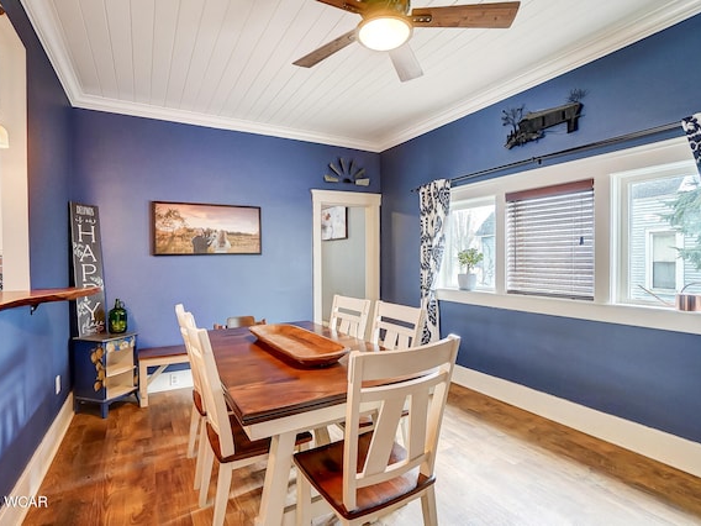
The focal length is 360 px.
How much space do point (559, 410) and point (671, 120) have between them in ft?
6.95

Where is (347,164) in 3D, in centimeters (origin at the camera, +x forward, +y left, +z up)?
(459, 4, 124)

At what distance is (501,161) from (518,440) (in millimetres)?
2272

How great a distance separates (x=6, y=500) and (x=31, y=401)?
54 centimetres

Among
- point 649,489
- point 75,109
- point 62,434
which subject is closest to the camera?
point 649,489

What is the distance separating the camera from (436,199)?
3792 mm

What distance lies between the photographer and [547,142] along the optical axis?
114 inches

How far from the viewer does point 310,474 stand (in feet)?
4.53

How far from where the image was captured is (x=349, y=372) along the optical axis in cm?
108

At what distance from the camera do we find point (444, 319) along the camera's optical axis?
386 cm

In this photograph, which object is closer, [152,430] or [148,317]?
[152,430]

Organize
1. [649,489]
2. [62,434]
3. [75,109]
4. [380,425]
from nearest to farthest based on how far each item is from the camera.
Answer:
1. [380,425]
2. [649,489]
3. [62,434]
4. [75,109]

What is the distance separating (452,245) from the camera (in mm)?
3962

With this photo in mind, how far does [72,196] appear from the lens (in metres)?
3.22

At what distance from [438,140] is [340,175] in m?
1.27

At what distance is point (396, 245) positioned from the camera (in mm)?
4580

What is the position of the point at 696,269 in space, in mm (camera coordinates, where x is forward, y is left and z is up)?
(2237, -2123, -42)

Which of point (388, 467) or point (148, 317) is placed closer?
point (388, 467)

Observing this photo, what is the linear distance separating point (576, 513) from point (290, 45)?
3.23m

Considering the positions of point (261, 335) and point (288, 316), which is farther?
point (288, 316)

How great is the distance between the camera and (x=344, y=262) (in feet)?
19.8

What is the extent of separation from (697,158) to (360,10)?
2.01m

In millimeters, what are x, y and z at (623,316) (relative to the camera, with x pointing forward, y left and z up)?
(2455, -1841, -361)
